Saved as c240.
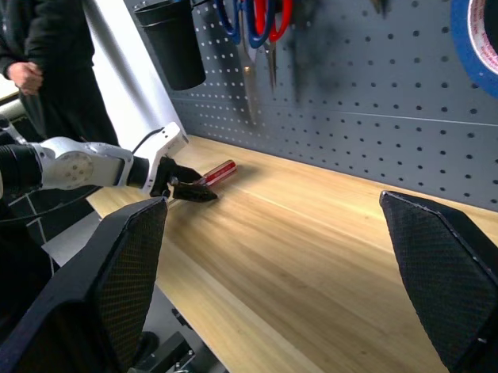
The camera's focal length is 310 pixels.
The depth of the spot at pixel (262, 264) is 0.38 m.
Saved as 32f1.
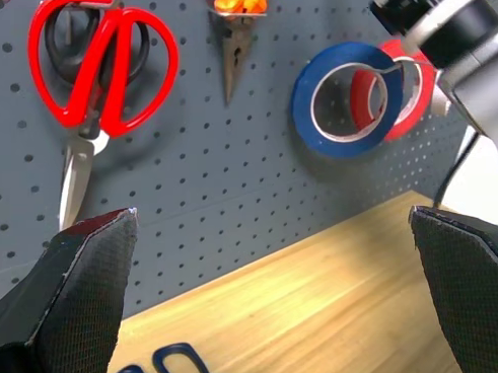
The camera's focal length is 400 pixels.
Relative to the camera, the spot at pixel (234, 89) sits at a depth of 0.37 m.
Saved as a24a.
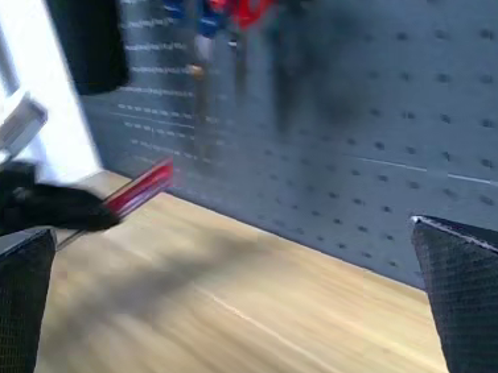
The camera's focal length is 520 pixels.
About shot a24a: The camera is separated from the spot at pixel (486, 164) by 0.34 m.
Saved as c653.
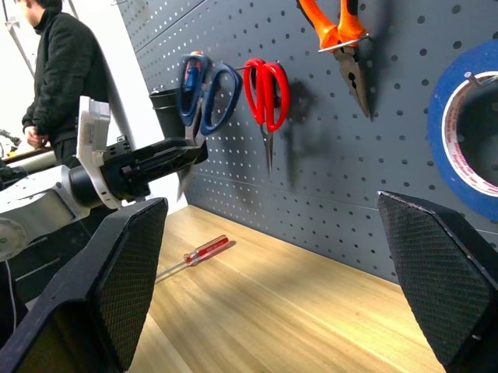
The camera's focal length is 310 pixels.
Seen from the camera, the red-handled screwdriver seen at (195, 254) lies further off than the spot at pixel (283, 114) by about 0.20 m.
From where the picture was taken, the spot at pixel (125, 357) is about 0.07 m away.
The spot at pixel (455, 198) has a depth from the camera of 0.28 m.
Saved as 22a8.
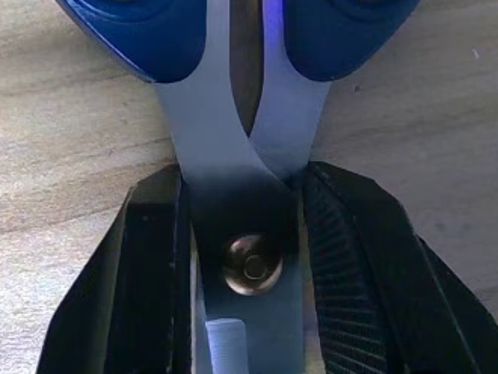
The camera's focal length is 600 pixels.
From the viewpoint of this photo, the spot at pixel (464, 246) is 0.12 m away.
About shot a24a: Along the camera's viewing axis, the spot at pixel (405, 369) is 0.33 m out.
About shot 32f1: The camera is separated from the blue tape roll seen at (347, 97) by 0.46 m.
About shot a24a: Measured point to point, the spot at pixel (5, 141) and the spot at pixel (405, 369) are 0.33 m apart.
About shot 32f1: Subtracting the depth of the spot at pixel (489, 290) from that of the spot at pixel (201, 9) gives 0.24 m.
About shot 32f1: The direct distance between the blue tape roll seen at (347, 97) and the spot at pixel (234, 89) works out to 0.16 m.
